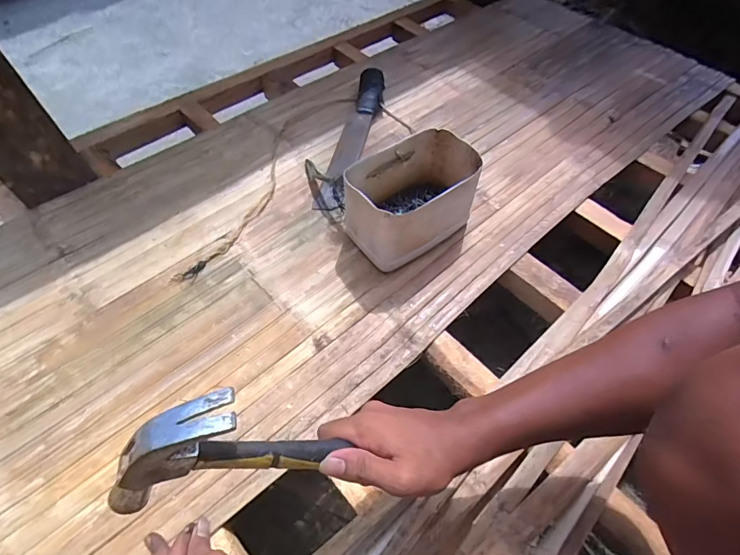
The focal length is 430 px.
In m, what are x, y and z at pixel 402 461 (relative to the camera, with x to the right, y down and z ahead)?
(0.025, 0.141, 0.324)

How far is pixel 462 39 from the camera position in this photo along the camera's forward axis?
1017 millimetres

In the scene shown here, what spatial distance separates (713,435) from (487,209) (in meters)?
0.564

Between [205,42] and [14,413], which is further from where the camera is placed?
[205,42]

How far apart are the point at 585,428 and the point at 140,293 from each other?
1.875 ft

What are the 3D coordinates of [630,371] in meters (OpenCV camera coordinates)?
(0.191, 0.068, 0.306)

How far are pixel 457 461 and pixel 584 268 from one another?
861 mm

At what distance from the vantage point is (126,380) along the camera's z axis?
0.536 meters

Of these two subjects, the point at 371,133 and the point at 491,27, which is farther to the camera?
the point at 491,27

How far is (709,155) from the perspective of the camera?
792 millimetres

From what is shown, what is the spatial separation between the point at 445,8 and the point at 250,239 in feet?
2.955

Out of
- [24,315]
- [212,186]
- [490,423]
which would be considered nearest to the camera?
[490,423]

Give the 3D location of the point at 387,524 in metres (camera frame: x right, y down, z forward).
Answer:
(0.019, 0.253, 0.435)

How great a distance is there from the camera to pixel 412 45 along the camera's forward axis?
990 mm

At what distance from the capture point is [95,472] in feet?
1.568

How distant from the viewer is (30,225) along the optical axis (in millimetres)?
673

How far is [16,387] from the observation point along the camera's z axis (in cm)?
52.9

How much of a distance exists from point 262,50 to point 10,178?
1173 mm

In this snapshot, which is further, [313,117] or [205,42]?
[205,42]

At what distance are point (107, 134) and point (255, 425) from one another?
0.637m

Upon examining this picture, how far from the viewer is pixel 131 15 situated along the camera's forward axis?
1704mm

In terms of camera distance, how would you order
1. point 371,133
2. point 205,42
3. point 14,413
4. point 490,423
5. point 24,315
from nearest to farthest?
point 490,423, point 14,413, point 24,315, point 371,133, point 205,42

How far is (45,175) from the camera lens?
674 millimetres
